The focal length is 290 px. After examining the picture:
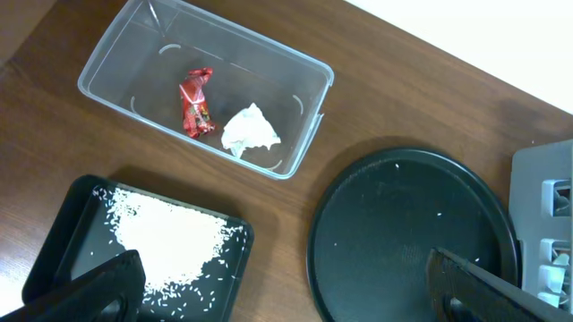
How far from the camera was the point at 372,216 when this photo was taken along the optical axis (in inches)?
19.13

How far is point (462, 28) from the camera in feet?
1.692

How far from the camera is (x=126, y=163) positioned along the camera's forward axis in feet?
1.503

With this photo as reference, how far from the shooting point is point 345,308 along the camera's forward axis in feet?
1.481

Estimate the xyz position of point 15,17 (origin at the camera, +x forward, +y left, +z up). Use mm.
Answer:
(485, 457, 242)

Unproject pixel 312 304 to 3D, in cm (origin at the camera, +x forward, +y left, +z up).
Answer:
(44.9, -3.9, -22.2)

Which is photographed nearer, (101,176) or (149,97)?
(101,176)

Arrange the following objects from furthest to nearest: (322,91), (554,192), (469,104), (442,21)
(469,104), (442,21), (554,192), (322,91)

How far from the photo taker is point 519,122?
565mm

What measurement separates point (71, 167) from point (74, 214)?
0.078 meters

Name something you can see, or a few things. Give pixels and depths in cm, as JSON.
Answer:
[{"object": "red snack wrapper", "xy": [195, 103], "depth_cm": 45.0}, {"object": "crumpled white napkin", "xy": [249, 131], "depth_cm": 45.6}]

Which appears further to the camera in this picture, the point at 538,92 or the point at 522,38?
the point at 538,92

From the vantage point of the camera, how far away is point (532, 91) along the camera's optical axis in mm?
574

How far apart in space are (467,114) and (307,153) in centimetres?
32.6

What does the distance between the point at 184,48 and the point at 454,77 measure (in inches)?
20.18

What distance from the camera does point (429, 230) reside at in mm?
493

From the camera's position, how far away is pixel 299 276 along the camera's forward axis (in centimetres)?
45.5

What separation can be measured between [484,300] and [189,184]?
0.444m
